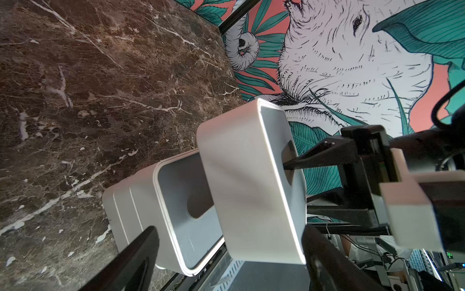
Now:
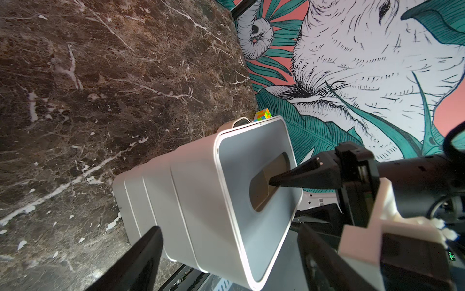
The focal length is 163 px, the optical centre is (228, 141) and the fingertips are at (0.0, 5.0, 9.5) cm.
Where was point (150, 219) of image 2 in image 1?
[137, 228]
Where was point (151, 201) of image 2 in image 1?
[138, 211]
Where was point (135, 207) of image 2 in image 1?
[123, 217]
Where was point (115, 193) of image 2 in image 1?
[105, 206]
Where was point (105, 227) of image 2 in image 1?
[95, 240]
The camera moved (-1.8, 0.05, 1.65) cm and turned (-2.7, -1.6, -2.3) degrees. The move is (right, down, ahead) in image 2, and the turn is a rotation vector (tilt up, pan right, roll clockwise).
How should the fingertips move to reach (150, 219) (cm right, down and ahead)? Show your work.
In image 1: (137, 228)
Lens distortion: small
Without the rotation = (137, 228) rotated by (2.7, 1.6, 2.3) degrees = (142, 214)
Parallax in x = 142 - 150 = -8 px, too small to triangulate
Estimated depth ≈ 19.8 cm
Right of the camera ≈ -9.5 cm
Down from the camera ≈ 8.9 cm
From the fingertips = (right, down, depth) - fingertips = (-9.5, 8.9, 19.8) - (0.0, 5.0, 9.5) = (-9.5, 3.9, 10.3) cm
Would closing now pinch that exact spot? no
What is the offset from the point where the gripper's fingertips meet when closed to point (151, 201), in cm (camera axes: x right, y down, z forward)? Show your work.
In image 1: (138, 211)
Lens distortion: small
Without the rotation = (138, 211) rotated by (2.7, 1.6, 2.3) degrees = (143, 198)
Parallax in x = 143 - 151 = -8 px, too small to triangulate
Estimated depth ≈ 18.7 cm
Right of the camera ≈ -8.8 cm
Down from the camera ≈ 6.5 cm
From the fingertips = (right, down, depth) - fingertips = (-8.8, 6.5, 18.7) - (0.0, 5.0, 9.5) = (-8.8, 1.5, 9.2) cm
Would closing now pinch that exact spot? no
